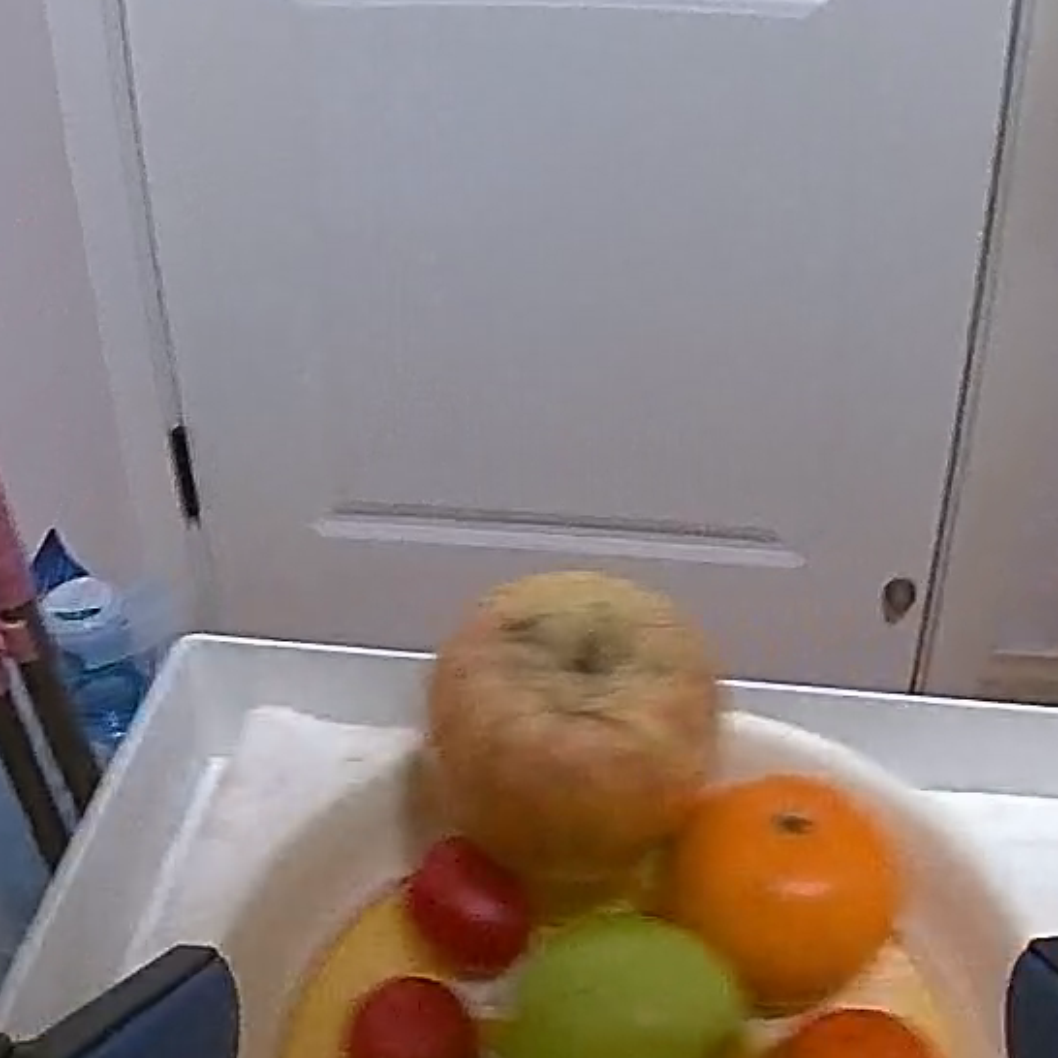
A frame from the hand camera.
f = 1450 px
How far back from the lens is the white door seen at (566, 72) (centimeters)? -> 112.6 cm
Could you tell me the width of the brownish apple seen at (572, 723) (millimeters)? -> 65 mm
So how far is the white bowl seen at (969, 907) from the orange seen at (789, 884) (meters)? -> 0.052 m
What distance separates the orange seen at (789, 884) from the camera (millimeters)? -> 323 mm
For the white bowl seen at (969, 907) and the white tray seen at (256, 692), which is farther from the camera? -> the white tray
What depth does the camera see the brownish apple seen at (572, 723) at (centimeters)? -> 30.9 cm
